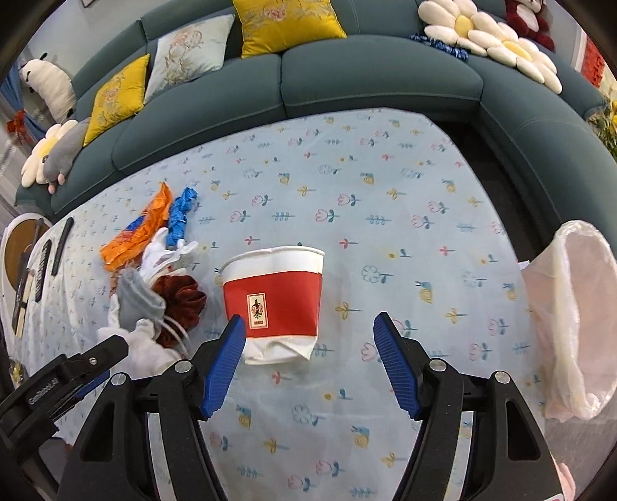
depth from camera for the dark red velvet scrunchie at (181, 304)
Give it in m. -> 0.196 meters
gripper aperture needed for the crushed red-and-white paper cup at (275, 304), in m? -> 0.075 meters
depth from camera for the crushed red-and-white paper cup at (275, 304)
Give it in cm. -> 17.3 centimeters
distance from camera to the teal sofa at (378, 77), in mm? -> 532 millimeters
